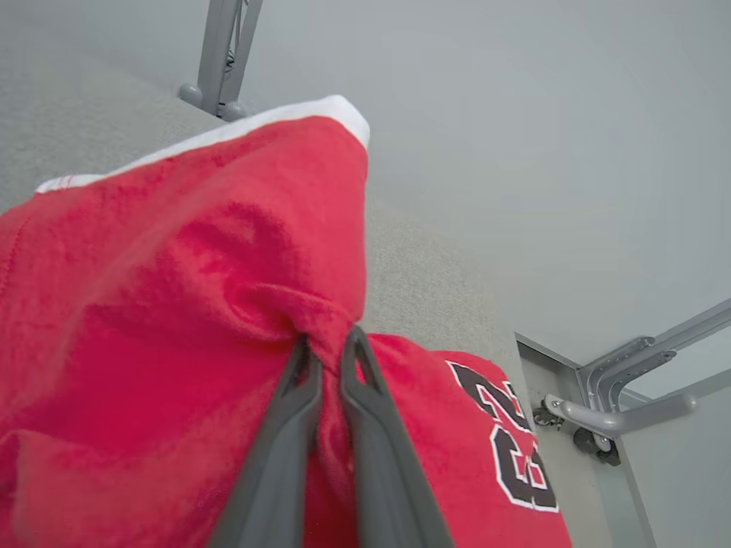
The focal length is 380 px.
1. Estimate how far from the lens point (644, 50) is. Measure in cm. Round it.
Around 53 cm
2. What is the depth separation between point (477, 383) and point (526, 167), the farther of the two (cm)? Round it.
Around 42 cm
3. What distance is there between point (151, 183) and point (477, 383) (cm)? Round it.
Around 21 cm
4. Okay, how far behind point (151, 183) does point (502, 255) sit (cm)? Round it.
Around 65 cm
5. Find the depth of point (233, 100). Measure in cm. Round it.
Around 63 cm
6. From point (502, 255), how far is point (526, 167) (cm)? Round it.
Around 18 cm
